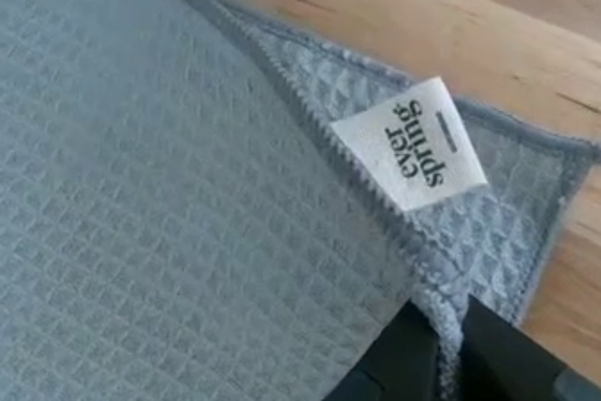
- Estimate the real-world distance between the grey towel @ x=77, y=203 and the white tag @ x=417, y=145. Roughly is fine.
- 4 inches
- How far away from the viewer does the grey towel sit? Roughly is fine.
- 7 inches
